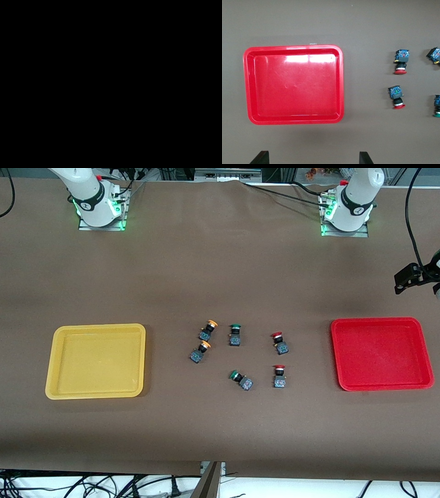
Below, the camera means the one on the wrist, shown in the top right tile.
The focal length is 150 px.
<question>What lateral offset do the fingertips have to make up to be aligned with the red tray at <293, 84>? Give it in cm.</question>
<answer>left by 9.9</answer>
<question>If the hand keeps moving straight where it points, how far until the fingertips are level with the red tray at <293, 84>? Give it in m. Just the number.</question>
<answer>0.385</answer>
